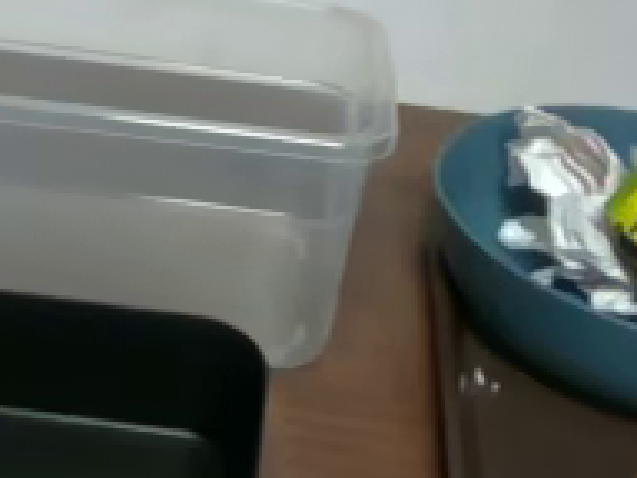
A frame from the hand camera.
depth at the surface at [330, 273]: 37 centimeters
depth of the surface at [207, 260]: 36 centimeters
the surface at [237, 459] camera distance: 34 centimeters
the surface at [396, 406] observed depth: 39 centimeters
